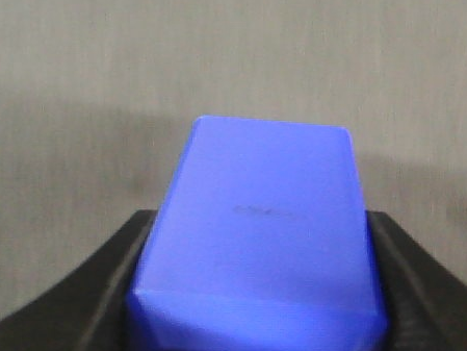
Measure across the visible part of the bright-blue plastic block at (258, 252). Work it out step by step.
True span ≈ 4.5 cm
Endpoints: (143, 252), (372, 252)
Span in the image = 372 - 143 = 229 px
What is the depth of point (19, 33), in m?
0.263
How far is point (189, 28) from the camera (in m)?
0.255
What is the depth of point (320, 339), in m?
0.088
